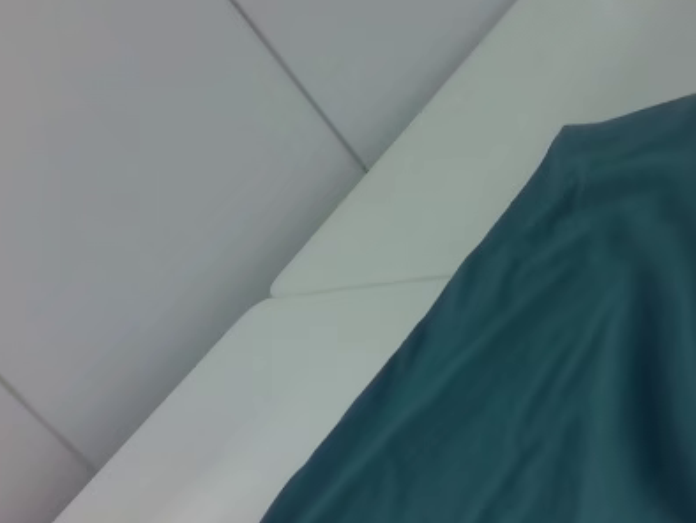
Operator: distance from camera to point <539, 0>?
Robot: Roughly 1.118 meters.
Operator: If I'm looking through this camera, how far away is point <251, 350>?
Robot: Roughly 0.900 meters.
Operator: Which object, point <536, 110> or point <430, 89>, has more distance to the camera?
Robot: Point <430, 89>.
